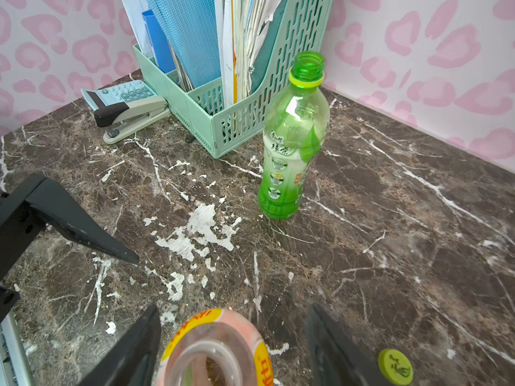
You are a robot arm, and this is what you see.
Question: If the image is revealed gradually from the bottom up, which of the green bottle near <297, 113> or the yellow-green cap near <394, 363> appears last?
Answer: the green bottle

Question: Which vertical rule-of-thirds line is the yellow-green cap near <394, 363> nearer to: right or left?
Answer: right

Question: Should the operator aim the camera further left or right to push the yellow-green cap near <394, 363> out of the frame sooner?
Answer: left

